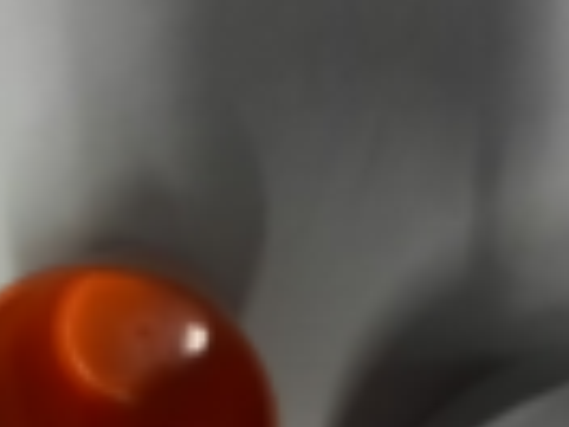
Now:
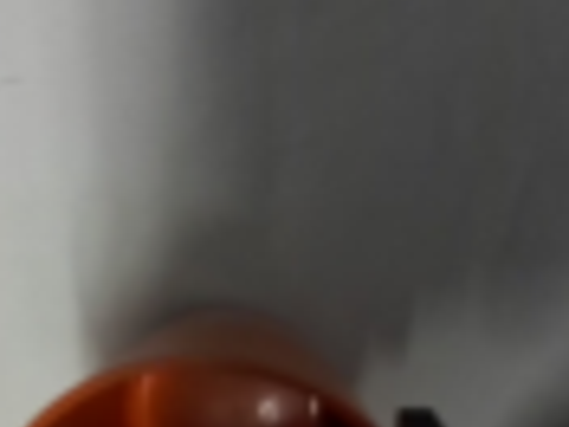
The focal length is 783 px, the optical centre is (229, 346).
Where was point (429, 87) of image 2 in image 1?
[293, 53]
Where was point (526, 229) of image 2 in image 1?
[372, 168]
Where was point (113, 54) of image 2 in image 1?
[39, 22]
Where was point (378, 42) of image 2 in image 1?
[252, 16]
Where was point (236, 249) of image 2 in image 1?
[142, 183]
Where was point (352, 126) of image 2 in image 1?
[233, 83]
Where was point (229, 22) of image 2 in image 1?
out of view
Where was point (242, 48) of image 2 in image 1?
[144, 19]
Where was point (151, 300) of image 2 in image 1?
[74, 226]
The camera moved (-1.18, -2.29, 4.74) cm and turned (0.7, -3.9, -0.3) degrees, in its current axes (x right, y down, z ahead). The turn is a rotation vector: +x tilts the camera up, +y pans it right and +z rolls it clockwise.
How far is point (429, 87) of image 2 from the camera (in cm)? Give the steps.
In image 1: (293, 53)
Lens distortion: small
Without the rotation = (293, 53) rotated by (-0.7, 3.9, 0.3) degrees = (348, 62)
Shift in x = 348 − 429 = -81 px
Pixels from centre = 348 − 229 = 119 px
Depth = (focal length × move right − pixels from centre × move ahead) ÷ shift = (783 × (-1.18) − 119 × 4.74) ÷ (-81) = (-923.94 − 564.06) ÷ (-81) = -1488 ÷ (-81) = 18.4 cm
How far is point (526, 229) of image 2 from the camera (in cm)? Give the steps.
In image 1: (372, 168)
Lens distortion: small
Without the rotation = (372, 168) rotated by (-0.7, 3.9, 0.3) degrees = (428, 176)
Shift in x = 428 − 526 = -98 px
Pixels from centre = 428 − 229 = 199 px
Depth = (focal length × move right − pixels from centre × move ahead) ÷ shift = (783 × (-1.18) − 199 × 4.74) ÷ (-98) = (-923.94 − 943.26) ÷ (-98) = -1867.2 ÷ (-98) = 19.1 cm
